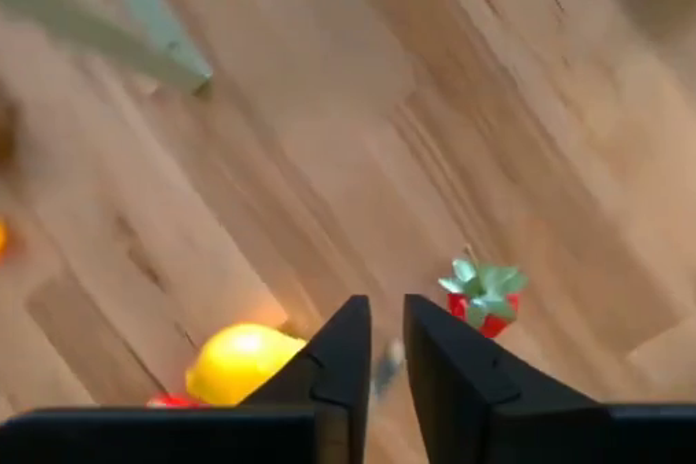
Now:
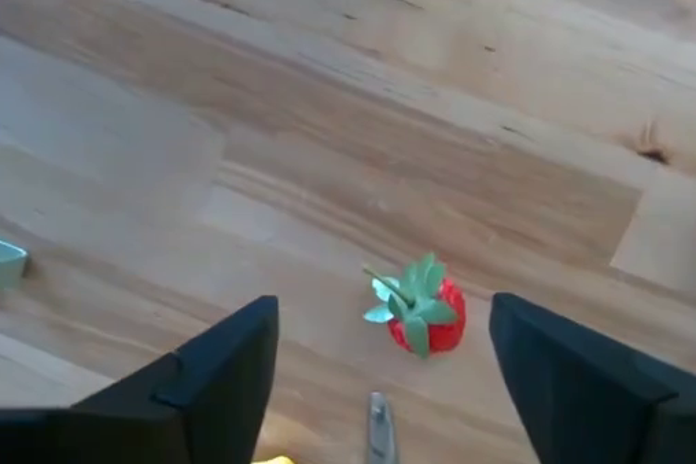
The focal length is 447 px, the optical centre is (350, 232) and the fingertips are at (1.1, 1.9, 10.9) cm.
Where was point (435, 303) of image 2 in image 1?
[501, 302]
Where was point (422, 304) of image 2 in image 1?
[491, 296]
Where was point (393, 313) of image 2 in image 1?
[464, 290]
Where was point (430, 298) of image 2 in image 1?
[499, 296]
